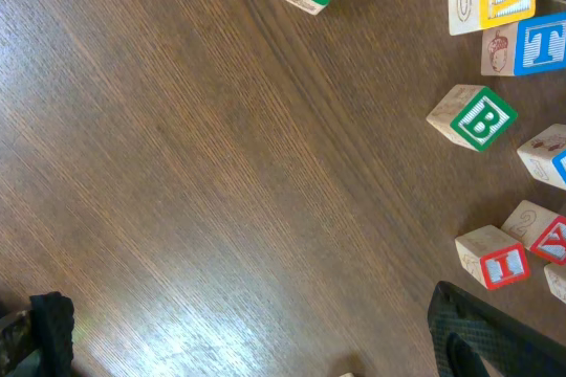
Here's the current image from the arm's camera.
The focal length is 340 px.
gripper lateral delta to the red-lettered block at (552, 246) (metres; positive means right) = 0.220
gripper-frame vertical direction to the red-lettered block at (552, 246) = down
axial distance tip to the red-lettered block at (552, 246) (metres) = 0.125
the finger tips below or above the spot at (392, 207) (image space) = below
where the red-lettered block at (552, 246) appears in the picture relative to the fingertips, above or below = above
